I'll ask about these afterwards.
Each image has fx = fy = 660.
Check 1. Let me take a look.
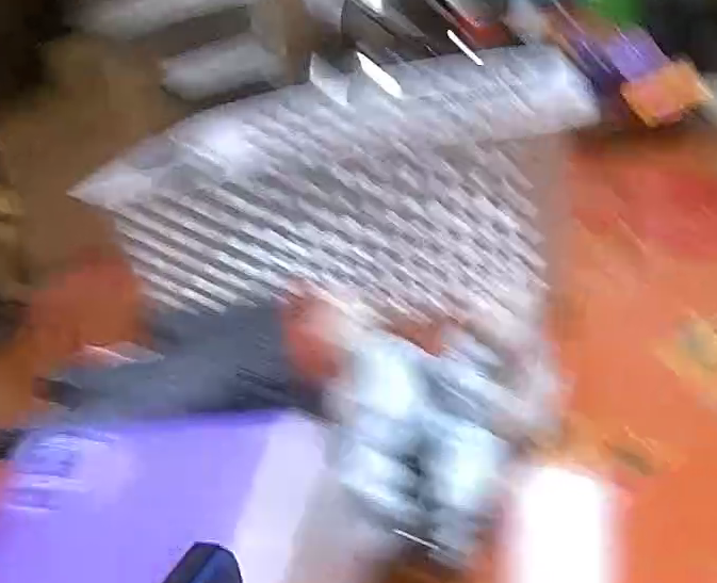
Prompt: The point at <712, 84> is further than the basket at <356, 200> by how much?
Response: 349 mm

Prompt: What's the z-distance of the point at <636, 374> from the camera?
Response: 293 mm

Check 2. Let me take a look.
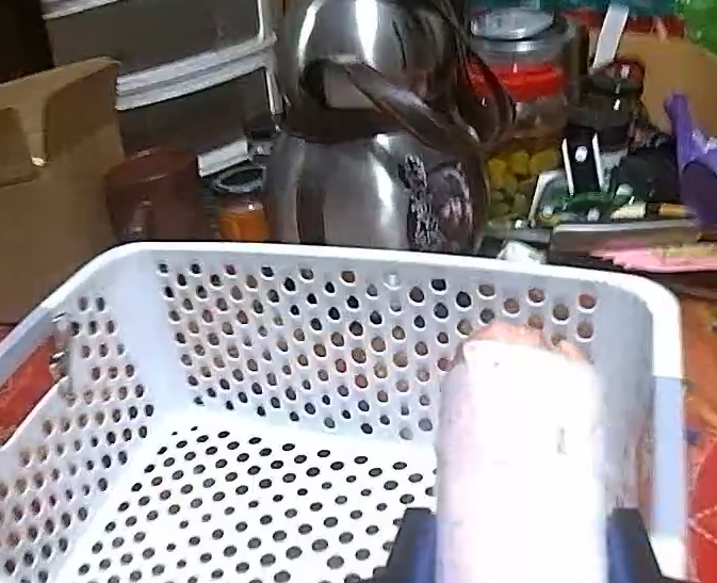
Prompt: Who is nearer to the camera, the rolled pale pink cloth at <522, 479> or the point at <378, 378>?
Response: the rolled pale pink cloth at <522, 479>

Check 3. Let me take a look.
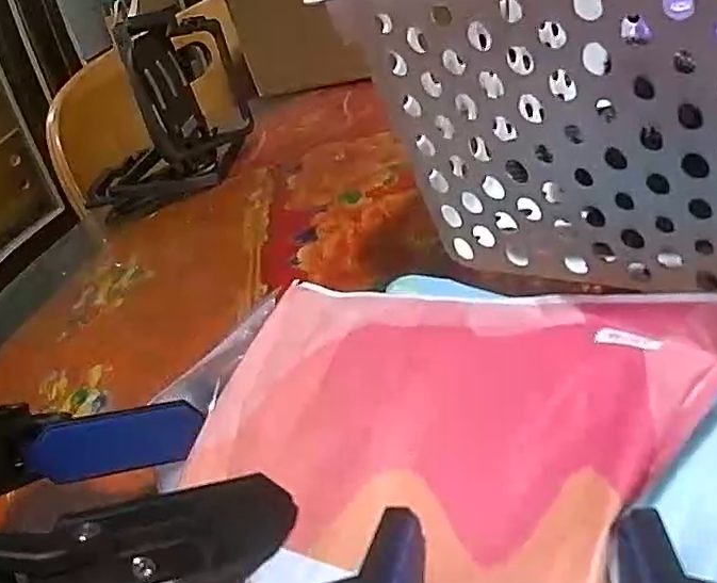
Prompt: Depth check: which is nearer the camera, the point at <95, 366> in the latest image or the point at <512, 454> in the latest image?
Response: the point at <512, 454> in the latest image

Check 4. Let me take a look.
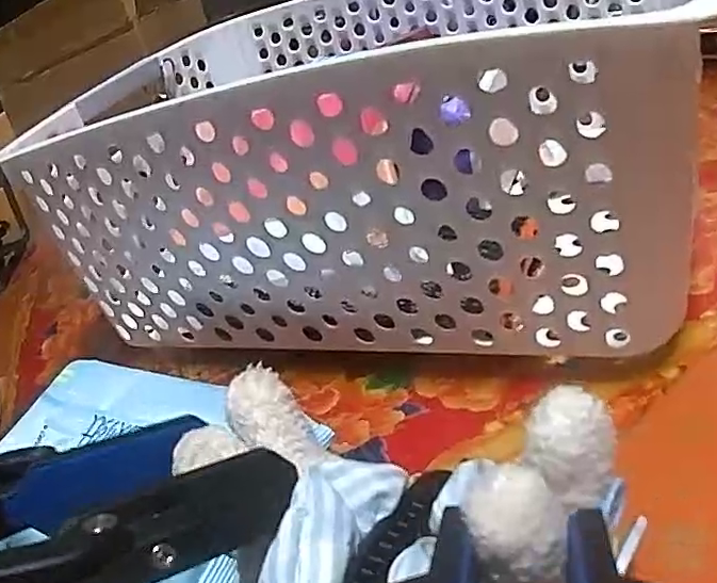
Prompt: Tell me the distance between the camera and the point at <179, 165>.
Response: 211 mm

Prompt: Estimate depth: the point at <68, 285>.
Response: 447 mm

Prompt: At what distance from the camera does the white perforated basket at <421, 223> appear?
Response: 192 mm

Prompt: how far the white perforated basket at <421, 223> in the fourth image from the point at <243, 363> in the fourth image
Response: 131 mm

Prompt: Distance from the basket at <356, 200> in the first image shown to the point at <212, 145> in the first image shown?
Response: 240 mm

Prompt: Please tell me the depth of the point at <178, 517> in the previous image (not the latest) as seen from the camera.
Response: 129 mm

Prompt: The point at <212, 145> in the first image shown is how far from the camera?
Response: 530 mm

